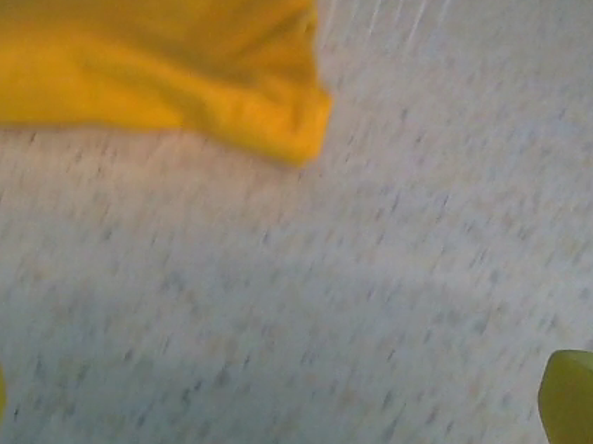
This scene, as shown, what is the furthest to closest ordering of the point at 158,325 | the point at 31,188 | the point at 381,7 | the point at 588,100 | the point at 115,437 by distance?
the point at 381,7 > the point at 588,100 > the point at 31,188 > the point at 158,325 > the point at 115,437

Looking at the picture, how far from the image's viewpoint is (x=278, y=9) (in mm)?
260

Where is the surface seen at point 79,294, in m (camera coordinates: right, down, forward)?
(-0.074, 0.024, 0.183)

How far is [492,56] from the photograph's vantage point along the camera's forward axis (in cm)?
32.4

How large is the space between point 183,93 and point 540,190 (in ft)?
0.545

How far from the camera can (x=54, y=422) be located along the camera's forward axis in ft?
0.518

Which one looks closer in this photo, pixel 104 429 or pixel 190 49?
pixel 104 429

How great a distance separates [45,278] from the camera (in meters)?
0.185

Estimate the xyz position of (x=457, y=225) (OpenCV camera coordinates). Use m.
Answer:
(0.067, 0.001, 0.233)

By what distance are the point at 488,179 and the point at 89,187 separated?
6.90 inches

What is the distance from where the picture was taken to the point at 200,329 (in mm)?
184

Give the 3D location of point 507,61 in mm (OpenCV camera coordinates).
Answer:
(125, -96, 325)

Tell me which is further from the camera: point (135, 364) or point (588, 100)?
point (588, 100)

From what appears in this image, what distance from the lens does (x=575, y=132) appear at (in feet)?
0.946

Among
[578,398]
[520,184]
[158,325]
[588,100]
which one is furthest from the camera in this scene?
[588,100]

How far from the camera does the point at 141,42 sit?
203 mm

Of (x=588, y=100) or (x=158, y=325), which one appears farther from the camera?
(x=588, y=100)

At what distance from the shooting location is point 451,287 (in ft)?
0.697

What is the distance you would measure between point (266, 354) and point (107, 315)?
0.178 ft

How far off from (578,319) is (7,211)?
21.7cm

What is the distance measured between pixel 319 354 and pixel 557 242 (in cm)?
11.8

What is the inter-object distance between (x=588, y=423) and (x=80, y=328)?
0.475ft

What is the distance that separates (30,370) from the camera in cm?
16.5
